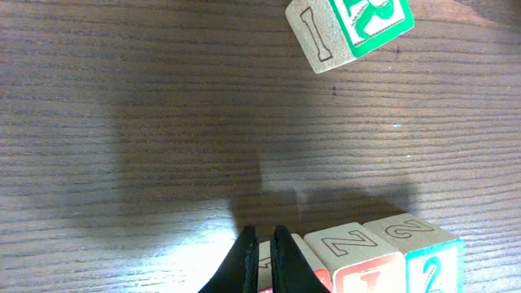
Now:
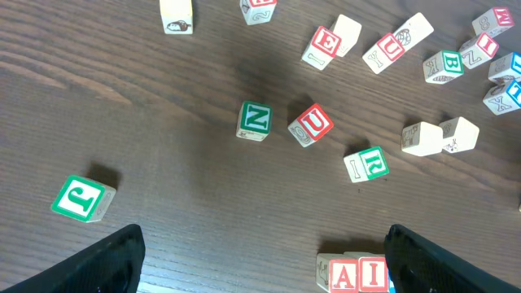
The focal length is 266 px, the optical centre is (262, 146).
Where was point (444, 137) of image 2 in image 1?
out of view
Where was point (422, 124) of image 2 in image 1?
out of view
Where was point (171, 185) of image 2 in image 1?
out of view
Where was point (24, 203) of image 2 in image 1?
out of view
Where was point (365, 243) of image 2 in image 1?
[358, 204]
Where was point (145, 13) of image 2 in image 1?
out of view
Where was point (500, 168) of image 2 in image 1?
out of view
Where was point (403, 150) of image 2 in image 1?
out of view
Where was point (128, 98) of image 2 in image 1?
out of view
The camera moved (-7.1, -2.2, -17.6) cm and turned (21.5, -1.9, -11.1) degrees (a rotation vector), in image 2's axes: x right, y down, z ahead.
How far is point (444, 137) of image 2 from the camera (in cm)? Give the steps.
Same point in image 1: out of view, so can't triangulate
Estimated depth ≈ 31.8 cm
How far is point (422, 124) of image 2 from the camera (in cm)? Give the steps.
Same point in image 1: out of view, so can't triangulate
Estimated depth ≈ 29.5 cm
